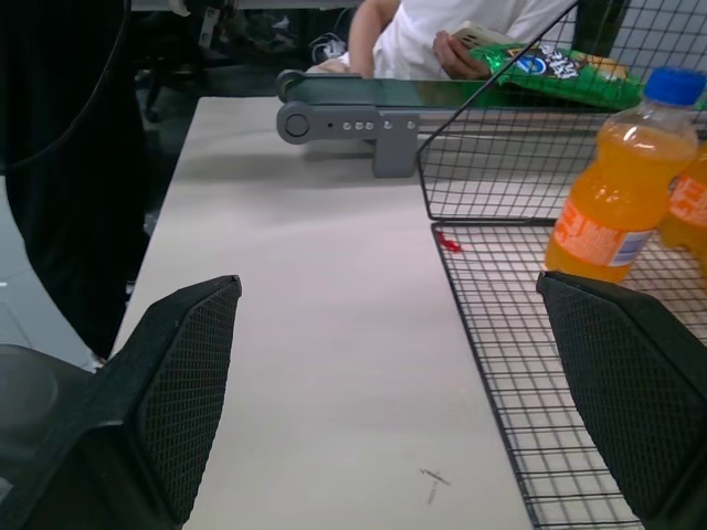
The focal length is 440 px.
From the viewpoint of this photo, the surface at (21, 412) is 30.5cm away.
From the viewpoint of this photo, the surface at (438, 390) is 26.4cm away.
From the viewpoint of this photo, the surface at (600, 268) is 31.7cm away.
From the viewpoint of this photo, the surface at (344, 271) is 34.3cm away.
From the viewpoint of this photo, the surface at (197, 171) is 44.8cm away.
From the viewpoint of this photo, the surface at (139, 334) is 6.8cm away.
